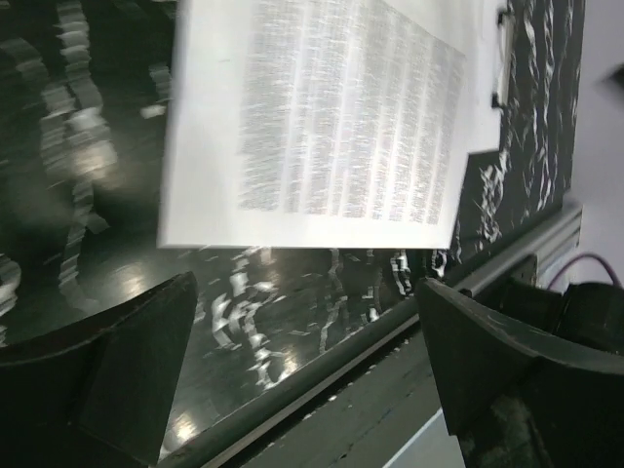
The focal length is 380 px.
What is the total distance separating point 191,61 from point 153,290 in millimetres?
135

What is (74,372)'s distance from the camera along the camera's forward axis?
7.1cm

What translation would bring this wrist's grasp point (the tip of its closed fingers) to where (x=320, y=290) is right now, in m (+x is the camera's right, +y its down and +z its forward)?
(0.007, 0.021, 0.140)

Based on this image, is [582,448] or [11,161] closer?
[582,448]

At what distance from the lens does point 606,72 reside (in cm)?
56.5

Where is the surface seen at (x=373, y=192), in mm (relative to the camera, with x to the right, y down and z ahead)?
(49, -36, 308)

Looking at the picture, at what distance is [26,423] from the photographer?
61 millimetres

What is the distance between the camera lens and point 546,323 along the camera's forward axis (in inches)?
16.74

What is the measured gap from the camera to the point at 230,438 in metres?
0.26

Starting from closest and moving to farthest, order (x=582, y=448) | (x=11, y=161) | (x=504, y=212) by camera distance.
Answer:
(x=582, y=448) < (x=11, y=161) < (x=504, y=212)

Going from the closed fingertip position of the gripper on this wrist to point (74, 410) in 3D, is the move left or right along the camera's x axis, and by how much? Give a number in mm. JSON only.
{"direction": "left", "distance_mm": 43}

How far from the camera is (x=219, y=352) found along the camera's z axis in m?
0.24

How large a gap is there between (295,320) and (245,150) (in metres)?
0.13

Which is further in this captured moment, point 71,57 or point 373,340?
point 373,340

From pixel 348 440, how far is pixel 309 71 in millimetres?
306

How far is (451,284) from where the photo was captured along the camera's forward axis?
41.8cm

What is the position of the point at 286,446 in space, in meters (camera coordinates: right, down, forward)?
(-0.021, 0.160, 0.290)

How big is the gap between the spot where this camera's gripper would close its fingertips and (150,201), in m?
0.10

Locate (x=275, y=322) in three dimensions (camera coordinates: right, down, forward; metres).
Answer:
(-0.027, 0.059, 0.266)

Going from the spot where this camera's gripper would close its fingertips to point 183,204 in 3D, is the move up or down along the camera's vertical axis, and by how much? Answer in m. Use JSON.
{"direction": "up", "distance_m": 0.038}

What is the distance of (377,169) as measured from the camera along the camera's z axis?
0.31 m

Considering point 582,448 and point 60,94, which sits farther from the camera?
point 60,94

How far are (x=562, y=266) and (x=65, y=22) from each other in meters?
0.74

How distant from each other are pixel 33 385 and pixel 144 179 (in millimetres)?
151

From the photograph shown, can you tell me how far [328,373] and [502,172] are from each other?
0.32 metres

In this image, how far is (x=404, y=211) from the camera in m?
0.34

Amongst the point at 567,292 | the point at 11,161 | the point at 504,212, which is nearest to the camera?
the point at 11,161
